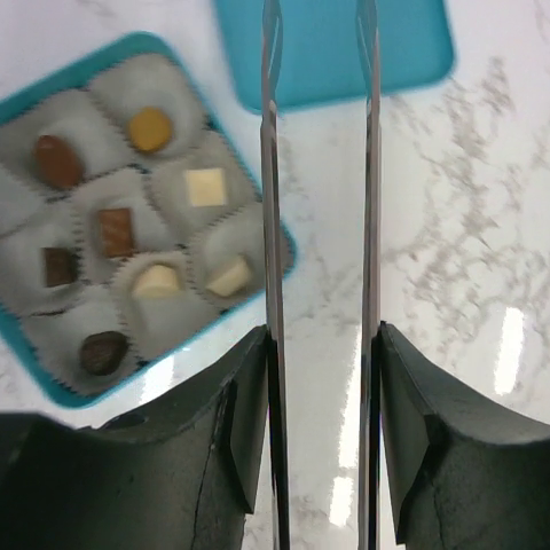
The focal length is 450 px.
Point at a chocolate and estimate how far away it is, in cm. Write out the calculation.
Pixel: (103, 352)
Edges: (103, 332), (103, 375)
Size in the image = 375 − 332 = 43 px
Real size ≈ 3.0 cm
Depth = focal length × real size / size in the image = 450 × 3.0 / 43 = 31.4 cm
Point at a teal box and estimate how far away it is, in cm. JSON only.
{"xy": [75, 75], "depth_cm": 28.7}
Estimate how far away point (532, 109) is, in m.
0.396
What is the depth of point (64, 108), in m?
0.293
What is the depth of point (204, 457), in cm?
6.9
